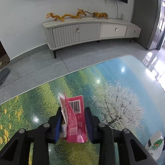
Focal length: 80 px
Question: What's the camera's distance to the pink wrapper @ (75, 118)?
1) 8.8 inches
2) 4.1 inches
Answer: 2

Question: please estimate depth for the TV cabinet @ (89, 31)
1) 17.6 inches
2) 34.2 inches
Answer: 2

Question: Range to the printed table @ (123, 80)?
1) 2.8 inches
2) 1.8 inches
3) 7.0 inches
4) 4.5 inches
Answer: 3

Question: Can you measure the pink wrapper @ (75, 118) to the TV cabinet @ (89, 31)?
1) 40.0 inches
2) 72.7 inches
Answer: 1

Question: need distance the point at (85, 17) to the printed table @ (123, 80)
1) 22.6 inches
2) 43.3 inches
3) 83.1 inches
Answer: 2

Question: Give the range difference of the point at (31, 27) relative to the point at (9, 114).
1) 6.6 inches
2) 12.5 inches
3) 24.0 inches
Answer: 3

